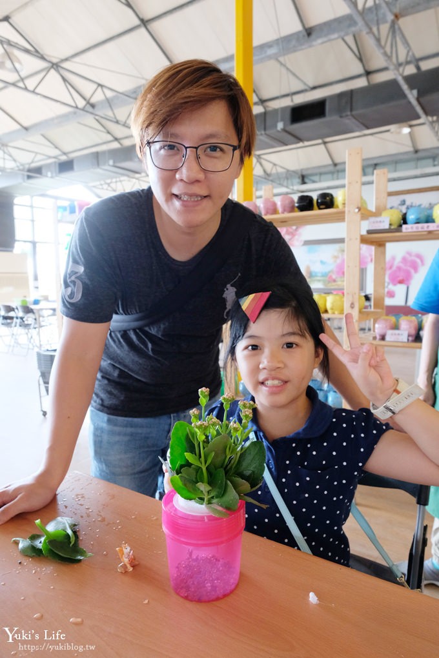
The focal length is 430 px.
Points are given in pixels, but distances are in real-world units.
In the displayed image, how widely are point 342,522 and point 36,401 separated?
4638 mm

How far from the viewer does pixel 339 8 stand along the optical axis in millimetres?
5504

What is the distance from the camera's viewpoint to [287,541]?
1.04 metres

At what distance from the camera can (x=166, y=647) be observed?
1.96 feet

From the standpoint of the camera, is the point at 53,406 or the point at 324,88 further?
the point at 324,88

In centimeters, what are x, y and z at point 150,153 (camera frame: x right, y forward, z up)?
(-16, 103, 42)

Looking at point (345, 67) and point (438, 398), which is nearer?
point (438, 398)

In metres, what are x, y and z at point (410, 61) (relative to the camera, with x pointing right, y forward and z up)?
(2.91, 6.60, 4.08)

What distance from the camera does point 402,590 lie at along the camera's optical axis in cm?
72

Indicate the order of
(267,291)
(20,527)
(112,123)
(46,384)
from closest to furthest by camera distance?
(20,527) < (267,291) < (46,384) < (112,123)

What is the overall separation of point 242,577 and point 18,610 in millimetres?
356

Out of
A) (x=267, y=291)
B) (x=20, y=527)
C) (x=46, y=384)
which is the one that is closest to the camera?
(x=20, y=527)

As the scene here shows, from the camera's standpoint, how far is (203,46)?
6535mm

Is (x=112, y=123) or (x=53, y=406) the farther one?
(x=112, y=123)

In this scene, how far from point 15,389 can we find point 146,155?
527 centimetres

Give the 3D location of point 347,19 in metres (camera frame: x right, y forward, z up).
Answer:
(1.60, 5.39, 3.87)

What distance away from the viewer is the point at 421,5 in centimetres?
483

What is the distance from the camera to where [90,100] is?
328 inches

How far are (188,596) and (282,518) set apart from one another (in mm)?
408

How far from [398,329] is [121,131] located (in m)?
9.27

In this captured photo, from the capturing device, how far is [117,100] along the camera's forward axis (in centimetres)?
805

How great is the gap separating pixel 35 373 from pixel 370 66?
7.36m

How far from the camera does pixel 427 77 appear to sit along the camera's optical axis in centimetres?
594
